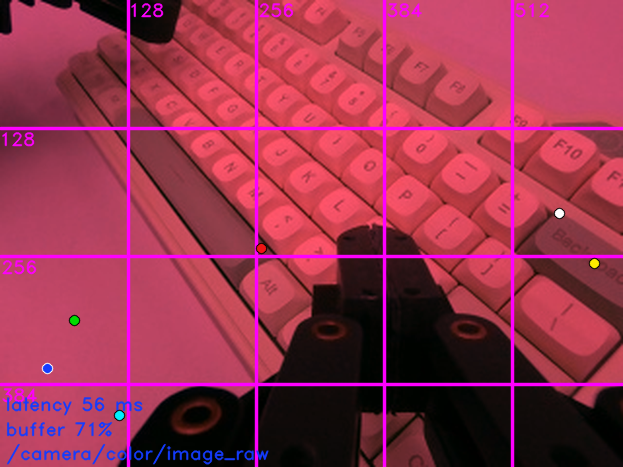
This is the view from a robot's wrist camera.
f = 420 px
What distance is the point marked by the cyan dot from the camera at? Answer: ~0.159 metres.
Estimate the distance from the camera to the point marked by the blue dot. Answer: ~0.177 metres.
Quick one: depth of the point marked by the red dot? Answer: ~0.153 metres.
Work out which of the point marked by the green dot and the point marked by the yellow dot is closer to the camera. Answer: The point marked by the yellow dot.
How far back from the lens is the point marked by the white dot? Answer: ~0.132 metres.
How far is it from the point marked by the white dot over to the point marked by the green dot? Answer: ~0.194 metres.
